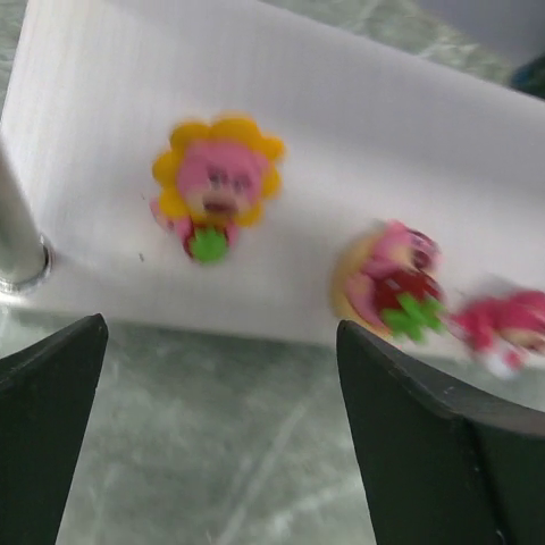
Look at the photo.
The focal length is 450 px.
**Question:** How far off is the sunflower bear figurine from whoever took this picture? [cm] A rough figure will do.
**Answer:** around 18 centimeters

**Question:** Does the sunflower bear figurine measure less than 2 centimeters from side to side?
**Answer:** no

